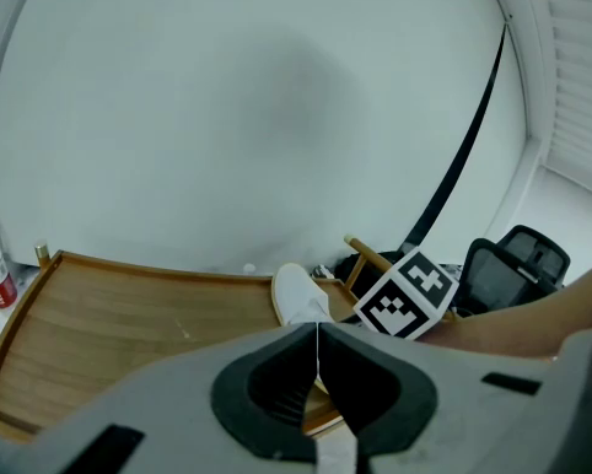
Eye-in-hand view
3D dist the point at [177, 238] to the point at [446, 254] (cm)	176.3
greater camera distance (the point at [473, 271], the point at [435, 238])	point at [435, 238]
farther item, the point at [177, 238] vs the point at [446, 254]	point at [446, 254]
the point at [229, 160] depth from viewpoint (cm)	41.7
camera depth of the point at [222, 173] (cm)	42.8
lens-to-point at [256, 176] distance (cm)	46.7
